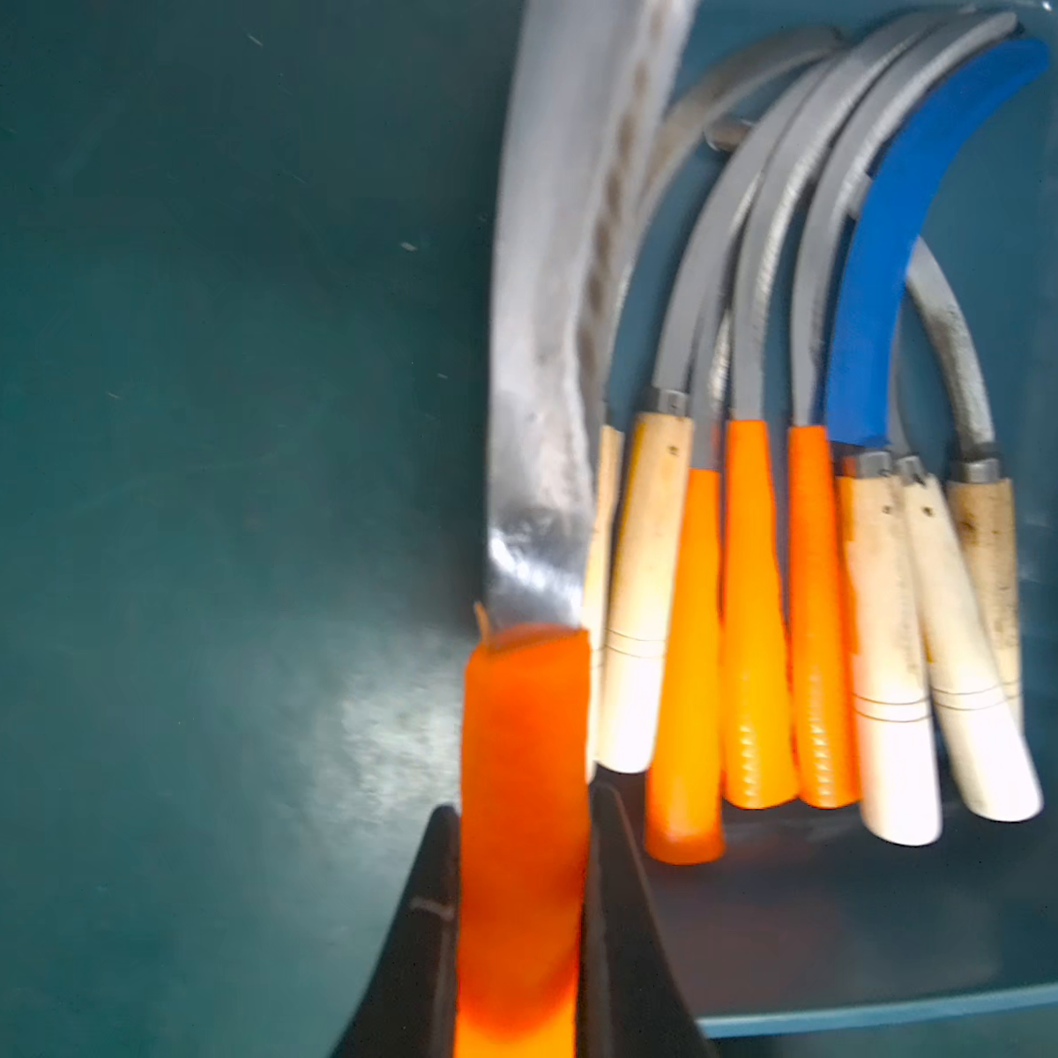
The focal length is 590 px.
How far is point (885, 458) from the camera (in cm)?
21.4
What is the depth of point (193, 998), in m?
0.25
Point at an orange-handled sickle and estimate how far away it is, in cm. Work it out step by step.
Pixel: (505, 1016)
Edges: (461, 840), (588, 843)
Size in the image = √((588 − 461)² + (843 − 840)²) = 127 px
True size ≈ 1.6 cm
Distance from the camera = focal length × true size / size in the image = 590 × 1.6 / 127 = 7.4 cm
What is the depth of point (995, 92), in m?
0.21
